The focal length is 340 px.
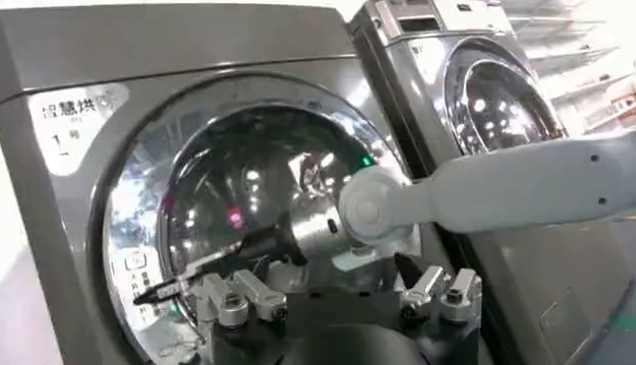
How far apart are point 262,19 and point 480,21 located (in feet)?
2.62

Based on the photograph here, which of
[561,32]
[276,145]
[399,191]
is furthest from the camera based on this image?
[561,32]

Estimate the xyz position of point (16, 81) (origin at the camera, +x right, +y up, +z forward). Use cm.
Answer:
(-41.5, 13.9, 46.5)

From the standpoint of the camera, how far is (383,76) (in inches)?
34.22

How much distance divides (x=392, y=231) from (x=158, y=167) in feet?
1.14

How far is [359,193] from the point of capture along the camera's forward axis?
385 millimetres

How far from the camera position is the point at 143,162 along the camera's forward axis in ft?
1.60

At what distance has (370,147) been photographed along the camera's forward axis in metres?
0.67

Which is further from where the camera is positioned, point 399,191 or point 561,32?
point 561,32

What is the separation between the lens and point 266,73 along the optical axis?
62.6 cm

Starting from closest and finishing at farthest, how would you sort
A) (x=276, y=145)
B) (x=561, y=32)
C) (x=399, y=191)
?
(x=399, y=191), (x=276, y=145), (x=561, y=32)

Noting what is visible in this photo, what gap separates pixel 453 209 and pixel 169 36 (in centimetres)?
53.1

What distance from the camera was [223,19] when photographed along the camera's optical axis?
2.057 feet

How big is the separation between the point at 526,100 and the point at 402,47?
55.9 centimetres

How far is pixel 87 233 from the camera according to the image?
0.45 metres

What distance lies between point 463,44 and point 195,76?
2.677 ft

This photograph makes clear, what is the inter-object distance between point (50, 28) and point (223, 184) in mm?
336

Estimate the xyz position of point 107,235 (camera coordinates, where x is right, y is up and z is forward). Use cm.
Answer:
(-27.9, -7.0, 44.3)

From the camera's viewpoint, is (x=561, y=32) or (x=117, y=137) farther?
(x=561, y=32)

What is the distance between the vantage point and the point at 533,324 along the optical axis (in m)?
0.78

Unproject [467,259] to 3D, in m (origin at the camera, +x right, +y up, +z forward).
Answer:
(0.349, -0.180, 0.776)

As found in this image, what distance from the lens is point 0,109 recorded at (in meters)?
0.47
